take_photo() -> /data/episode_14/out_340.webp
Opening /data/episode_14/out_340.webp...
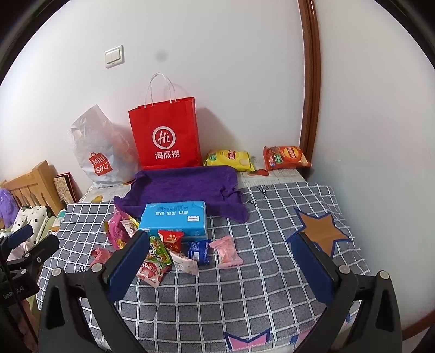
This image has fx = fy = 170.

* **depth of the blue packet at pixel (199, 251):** 338 mm.
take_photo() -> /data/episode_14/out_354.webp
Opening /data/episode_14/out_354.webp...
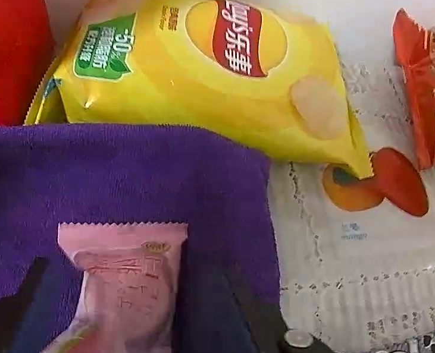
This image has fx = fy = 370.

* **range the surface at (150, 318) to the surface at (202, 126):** 94 mm.
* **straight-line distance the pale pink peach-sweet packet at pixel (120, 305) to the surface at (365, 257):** 130 mm.
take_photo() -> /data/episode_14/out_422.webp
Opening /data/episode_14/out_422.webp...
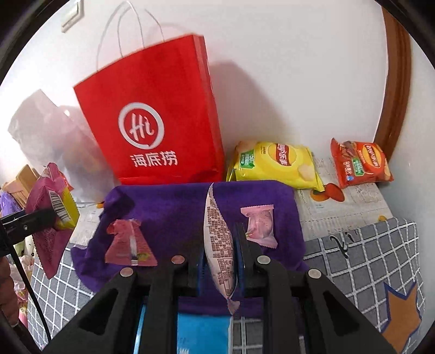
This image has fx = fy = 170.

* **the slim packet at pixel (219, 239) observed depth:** 90 mm.
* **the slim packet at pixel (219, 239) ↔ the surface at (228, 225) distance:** 173 mm.
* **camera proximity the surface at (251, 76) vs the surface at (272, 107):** The surface at (251, 76).
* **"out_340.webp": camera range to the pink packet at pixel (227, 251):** 341 mm.
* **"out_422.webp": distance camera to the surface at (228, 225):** 259 mm.
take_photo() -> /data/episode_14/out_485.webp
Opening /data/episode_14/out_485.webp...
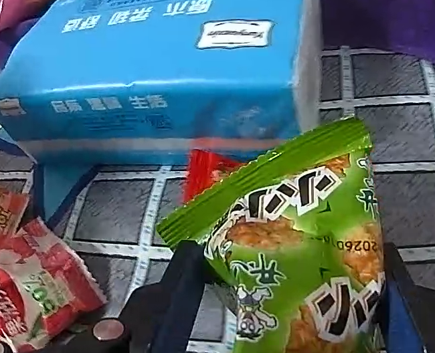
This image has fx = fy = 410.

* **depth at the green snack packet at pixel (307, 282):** 95 mm.
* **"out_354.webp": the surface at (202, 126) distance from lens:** 179 mm.
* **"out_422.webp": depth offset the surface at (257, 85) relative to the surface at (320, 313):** 250 mm.
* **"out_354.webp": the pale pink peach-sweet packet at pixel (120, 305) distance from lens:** 130 mm.
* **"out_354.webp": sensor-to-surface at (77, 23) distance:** 190 mm.
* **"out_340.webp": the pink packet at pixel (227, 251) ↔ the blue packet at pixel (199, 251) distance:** 58 mm.
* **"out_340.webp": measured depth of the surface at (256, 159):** 717 mm.
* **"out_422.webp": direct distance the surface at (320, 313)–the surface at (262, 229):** 189 mm.
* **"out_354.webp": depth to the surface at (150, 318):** 133 mm.
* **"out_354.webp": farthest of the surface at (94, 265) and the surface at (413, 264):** The surface at (413, 264).
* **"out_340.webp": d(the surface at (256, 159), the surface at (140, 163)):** 494 mm.
